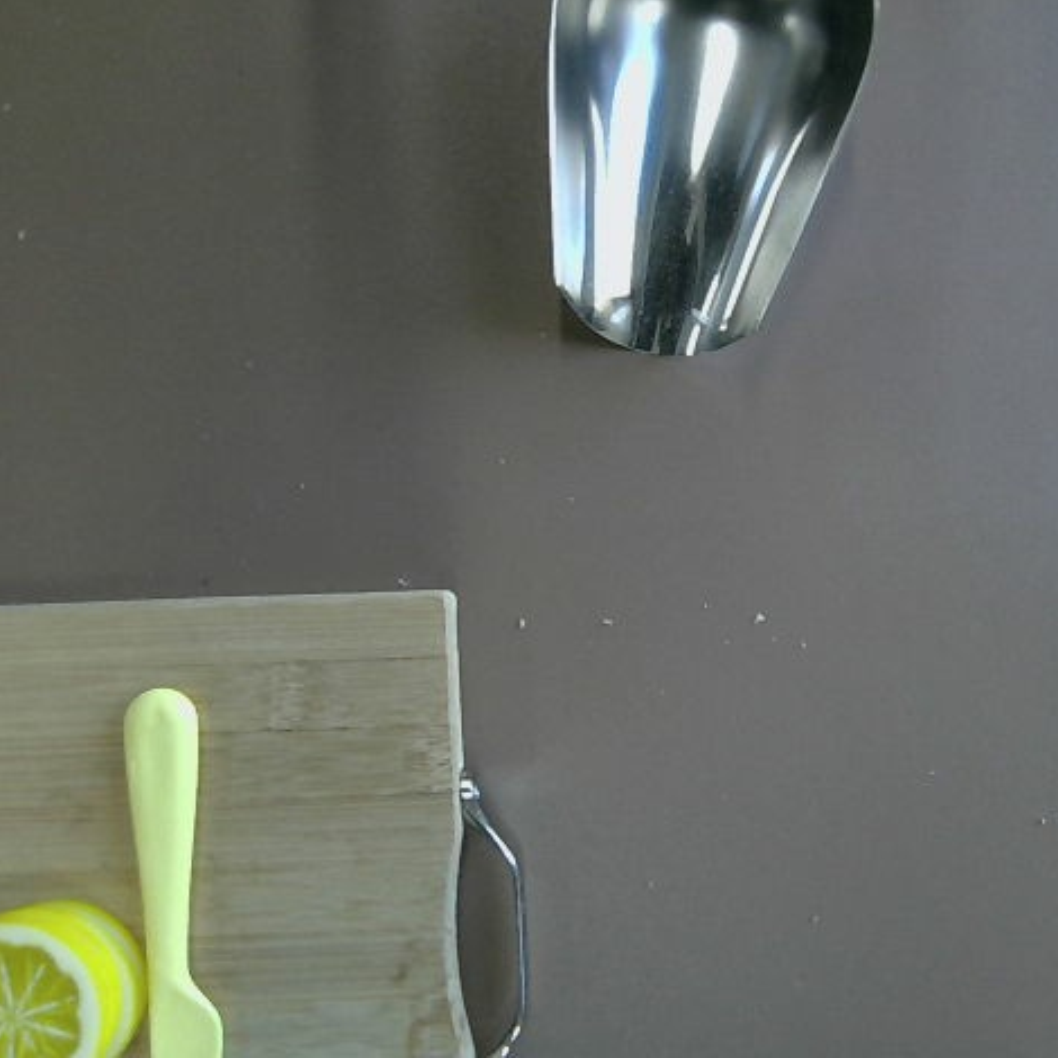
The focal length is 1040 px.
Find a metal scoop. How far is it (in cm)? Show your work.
Position in the image: (703, 145)
Opposite edges: (550, 166), (829, 166)
Apparent span = 829 - 550 = 279 px
Actual span ≈ 8.8 cm
Depth = focal length * actual span / apparent span = 1040 * 8.8 / 279 = 32.8 cm
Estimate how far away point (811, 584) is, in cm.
35.9
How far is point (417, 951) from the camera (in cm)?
34.4
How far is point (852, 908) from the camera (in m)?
0.362
